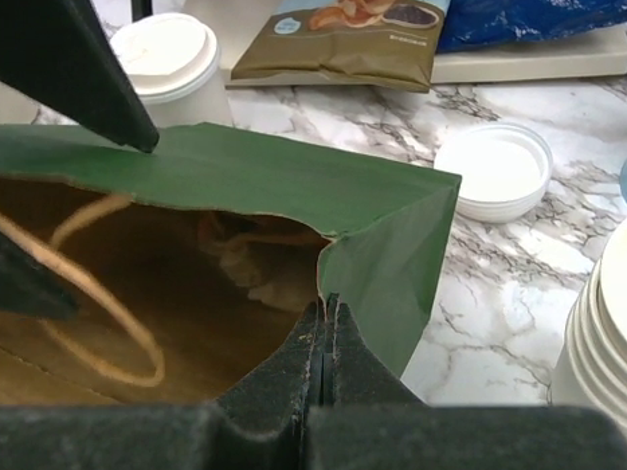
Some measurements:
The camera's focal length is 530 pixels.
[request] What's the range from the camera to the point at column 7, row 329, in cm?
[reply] 22.9cm
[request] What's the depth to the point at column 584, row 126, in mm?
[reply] 463mm
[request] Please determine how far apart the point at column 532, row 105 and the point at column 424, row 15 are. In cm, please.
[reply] 13.1cm
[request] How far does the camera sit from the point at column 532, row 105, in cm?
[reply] 48.6cm
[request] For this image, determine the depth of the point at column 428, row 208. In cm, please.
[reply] 22.5cm
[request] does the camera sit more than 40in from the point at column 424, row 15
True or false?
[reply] false
